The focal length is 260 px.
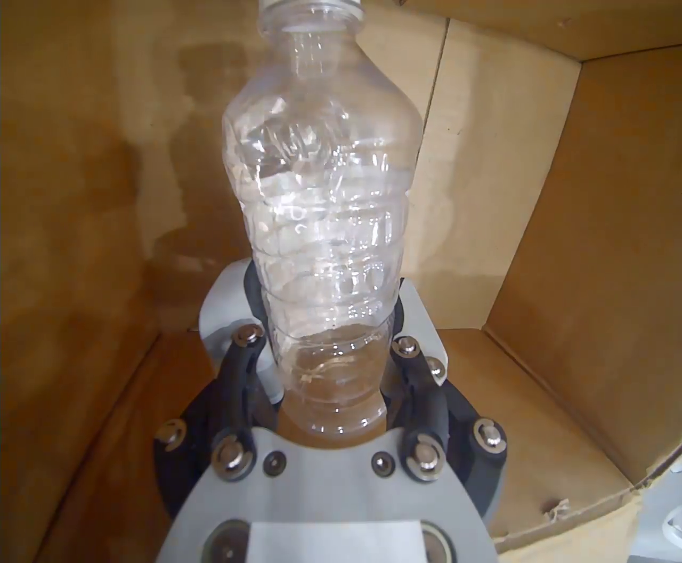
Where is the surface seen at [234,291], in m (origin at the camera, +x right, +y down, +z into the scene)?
(-0.040, 0.003, 0.104)

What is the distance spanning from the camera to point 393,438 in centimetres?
6.4

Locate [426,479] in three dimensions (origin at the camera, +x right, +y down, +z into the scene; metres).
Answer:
(0.021, 0.044, 0.056)

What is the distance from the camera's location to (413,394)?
0.075 m

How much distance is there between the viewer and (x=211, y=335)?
0.318ft

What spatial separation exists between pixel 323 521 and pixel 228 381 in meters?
0.044

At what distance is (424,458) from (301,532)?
31mm

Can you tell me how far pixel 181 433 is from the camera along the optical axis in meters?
0.068

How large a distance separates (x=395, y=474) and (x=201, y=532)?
45 millimetres

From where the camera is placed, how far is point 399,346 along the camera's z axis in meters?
0.090

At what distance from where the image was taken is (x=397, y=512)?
54mm

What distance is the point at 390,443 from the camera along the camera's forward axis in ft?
0.207

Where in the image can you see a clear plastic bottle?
(321, 186)

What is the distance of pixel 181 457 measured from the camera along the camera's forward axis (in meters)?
0.064

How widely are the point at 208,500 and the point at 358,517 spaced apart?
3.4 cm
